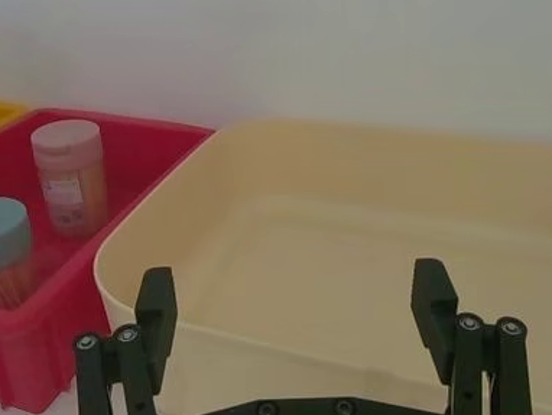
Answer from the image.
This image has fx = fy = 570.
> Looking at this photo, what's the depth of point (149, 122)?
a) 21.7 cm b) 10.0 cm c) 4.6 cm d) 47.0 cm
d
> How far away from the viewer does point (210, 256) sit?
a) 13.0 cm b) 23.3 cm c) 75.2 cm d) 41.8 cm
d
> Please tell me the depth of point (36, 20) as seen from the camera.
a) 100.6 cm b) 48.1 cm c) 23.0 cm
b
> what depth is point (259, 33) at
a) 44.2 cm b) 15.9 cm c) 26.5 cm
a
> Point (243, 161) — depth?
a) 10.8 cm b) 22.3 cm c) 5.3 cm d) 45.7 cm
d
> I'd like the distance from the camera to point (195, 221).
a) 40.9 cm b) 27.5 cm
a
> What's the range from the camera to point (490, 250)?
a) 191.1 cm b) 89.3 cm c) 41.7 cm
c
